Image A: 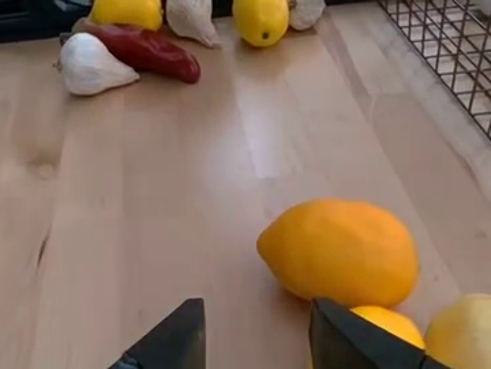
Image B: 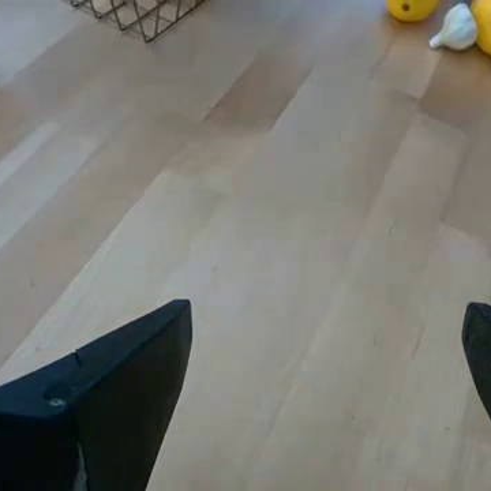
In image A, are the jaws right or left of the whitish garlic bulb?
right

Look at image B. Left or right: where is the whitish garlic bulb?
right

